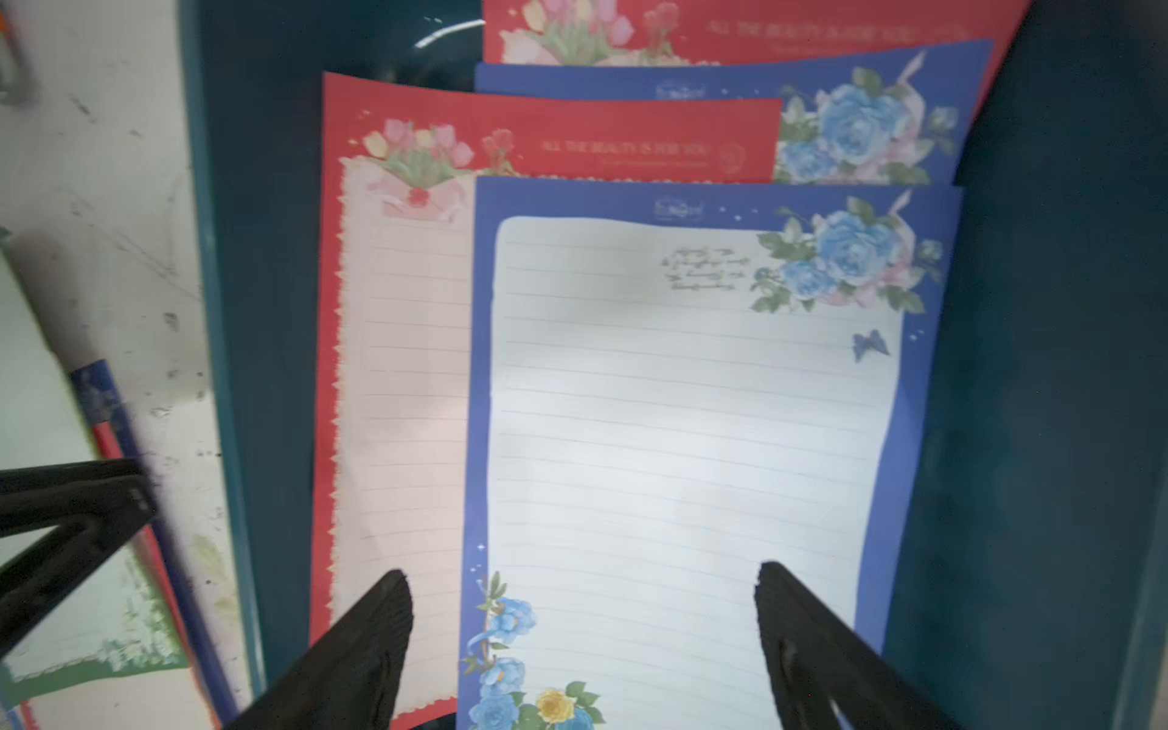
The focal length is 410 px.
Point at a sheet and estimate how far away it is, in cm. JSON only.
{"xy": [703, 333], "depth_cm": 15.5}
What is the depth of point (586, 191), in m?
0.156
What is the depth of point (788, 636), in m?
0.082
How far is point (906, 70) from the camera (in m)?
0.125
